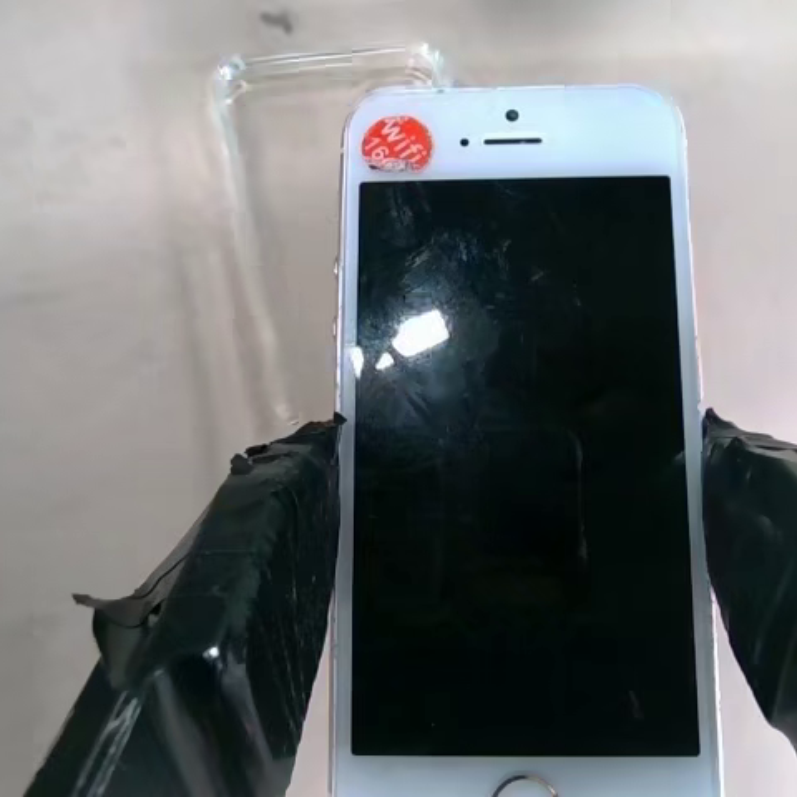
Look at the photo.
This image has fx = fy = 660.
Checking: how far is the red round sticker seen at x=397, y=141 from the white smartphone seen at x=522, y=630?
Answer: 77 millimeters
I need the width of the red round sticker seen at x=397, y=141.
Answer: 11 millimeters
